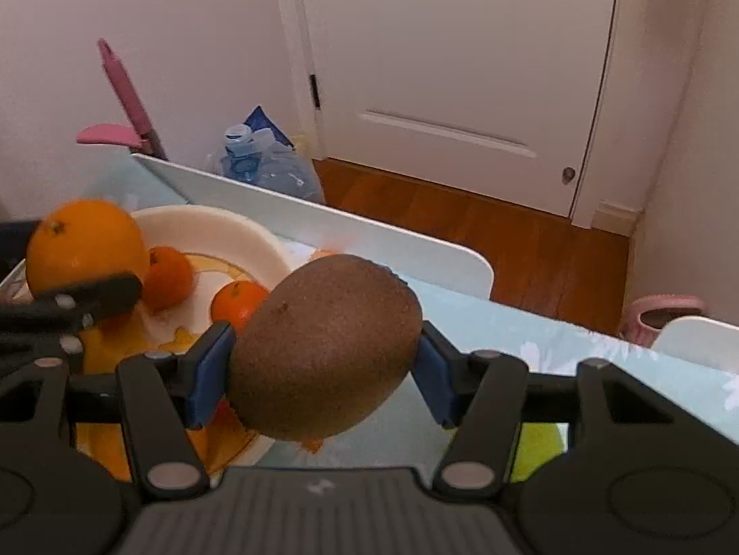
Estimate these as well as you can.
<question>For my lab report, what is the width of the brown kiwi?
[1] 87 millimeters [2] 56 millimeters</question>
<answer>2</answer>
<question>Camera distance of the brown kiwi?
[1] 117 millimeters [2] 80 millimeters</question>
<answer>1</answer>
